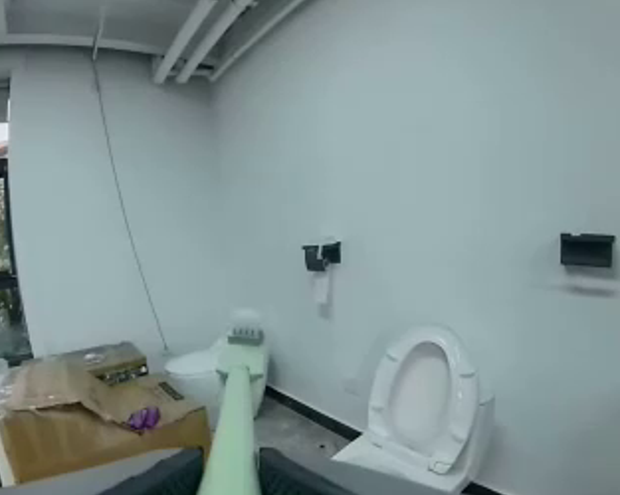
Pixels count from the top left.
(1) need distance the spot at (294, 252) to the spot at (94, 262)
a. 0.86 m
b. 1.35 m
Solution: b
(2) need distance the spot at (426, 466) to the spot at (500, 353)
a. 0.25 m
b. 0.52 m
c. 2.29 m
d. 1.09 m
Solution: b
(3) need distance the spot at (153, 187) to the spot at (167, 197)
a. 0.07 m
b. 0.13 m
Solution: b
(4) Which sits closer to the camera, the spot at (500, 353) or the spot at (167, 197), in this frame?
a. the spot at (500, 353)
b. the spot at (167, 197)
Solution: a
